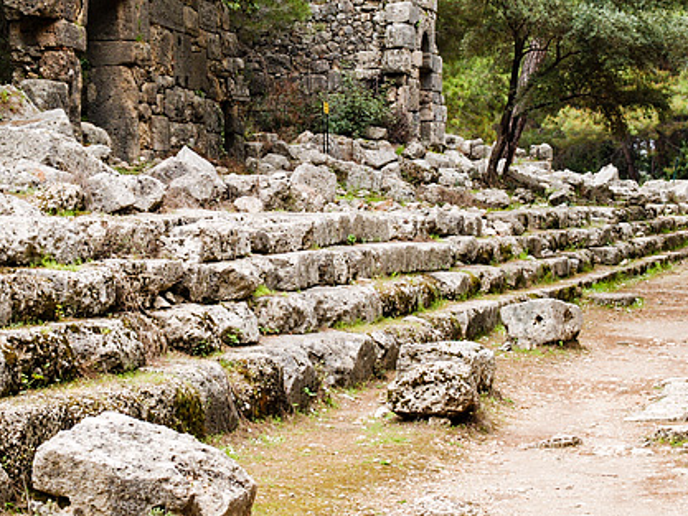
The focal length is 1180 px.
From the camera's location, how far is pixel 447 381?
7889 mm

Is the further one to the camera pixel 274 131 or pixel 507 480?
pixel 274 131

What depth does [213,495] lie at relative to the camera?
4.56 meters

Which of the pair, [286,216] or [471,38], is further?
[471,38]

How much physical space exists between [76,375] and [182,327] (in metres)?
1.39

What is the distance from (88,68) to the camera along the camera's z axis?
15482 millimetres

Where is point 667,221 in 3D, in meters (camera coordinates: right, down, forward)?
(6.60, -0.74, 24.63)

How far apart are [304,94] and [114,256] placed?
15.7 m

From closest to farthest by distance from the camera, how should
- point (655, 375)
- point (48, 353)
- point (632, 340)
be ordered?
point (48, 353) < point (655, 375) < point (632, 340)

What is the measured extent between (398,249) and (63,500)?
765 centimetres

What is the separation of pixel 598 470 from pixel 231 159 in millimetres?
11879

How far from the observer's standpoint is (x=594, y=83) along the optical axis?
2126 centimetres

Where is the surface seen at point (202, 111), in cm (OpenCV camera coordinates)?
(-208, -215, 1728)

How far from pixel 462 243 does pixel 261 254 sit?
14.4 feet

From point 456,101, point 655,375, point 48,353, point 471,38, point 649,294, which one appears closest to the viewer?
point 48,353

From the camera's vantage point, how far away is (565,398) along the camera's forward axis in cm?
948

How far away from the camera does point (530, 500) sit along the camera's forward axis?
6.10 m

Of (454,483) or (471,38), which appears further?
(471,38)

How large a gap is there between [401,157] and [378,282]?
34.3 ft

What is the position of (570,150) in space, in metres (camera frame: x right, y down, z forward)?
(10.40, -4.95, 55.37)

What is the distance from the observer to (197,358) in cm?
758

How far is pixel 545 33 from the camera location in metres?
20.4

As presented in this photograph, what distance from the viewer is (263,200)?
1249 cm
